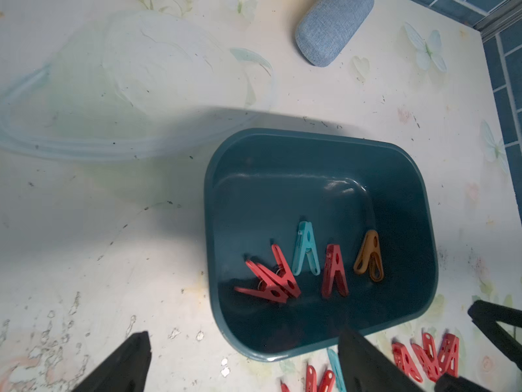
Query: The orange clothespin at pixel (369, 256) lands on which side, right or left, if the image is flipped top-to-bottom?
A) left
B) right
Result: B)
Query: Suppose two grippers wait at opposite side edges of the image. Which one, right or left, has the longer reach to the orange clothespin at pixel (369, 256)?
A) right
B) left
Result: B)
